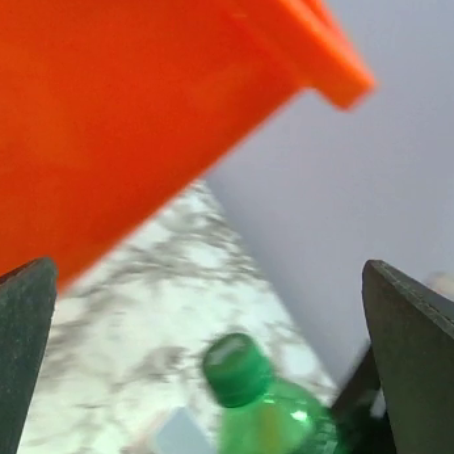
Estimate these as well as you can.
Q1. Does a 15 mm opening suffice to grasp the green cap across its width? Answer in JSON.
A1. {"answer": false}

